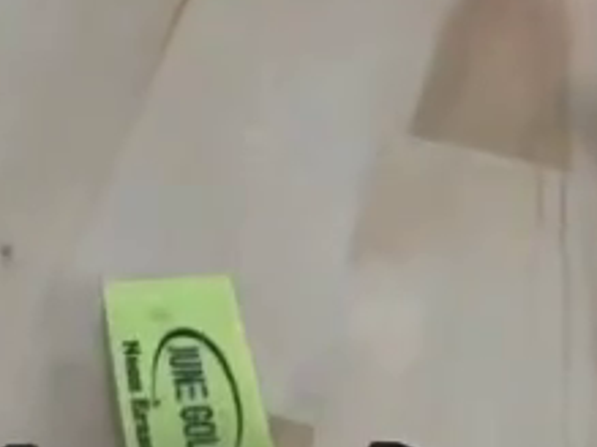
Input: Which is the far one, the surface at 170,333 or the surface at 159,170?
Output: The surface at 159,170.
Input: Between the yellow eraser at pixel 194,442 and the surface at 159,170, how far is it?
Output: About 0.058 metres.
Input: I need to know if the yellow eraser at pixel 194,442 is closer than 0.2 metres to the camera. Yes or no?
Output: Yes.
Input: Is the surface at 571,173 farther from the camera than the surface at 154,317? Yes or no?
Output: Yes.
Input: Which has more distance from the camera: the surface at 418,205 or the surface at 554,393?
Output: The surface at 418,205.
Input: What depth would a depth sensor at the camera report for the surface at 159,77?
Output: About 0.177 metres.
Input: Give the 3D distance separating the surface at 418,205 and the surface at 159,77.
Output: About 0.056 metres.
